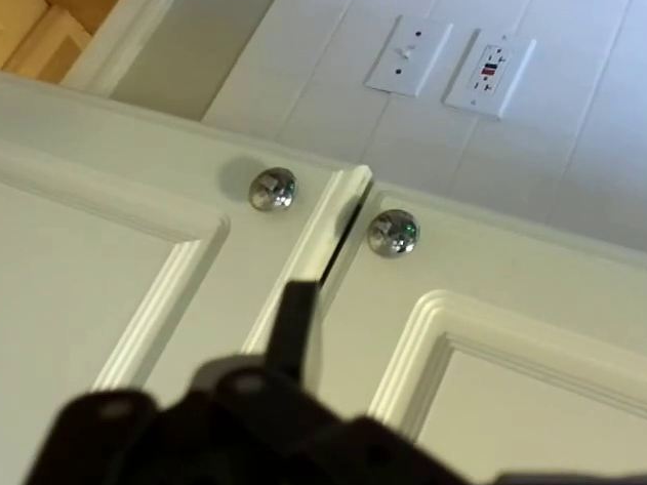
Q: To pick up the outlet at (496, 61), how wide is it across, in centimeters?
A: 6.6 cm
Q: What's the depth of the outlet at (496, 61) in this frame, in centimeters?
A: 85.2 cm
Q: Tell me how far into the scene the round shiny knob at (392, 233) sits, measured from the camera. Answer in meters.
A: 0.420 m
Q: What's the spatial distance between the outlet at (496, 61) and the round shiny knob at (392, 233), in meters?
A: 0.487 m
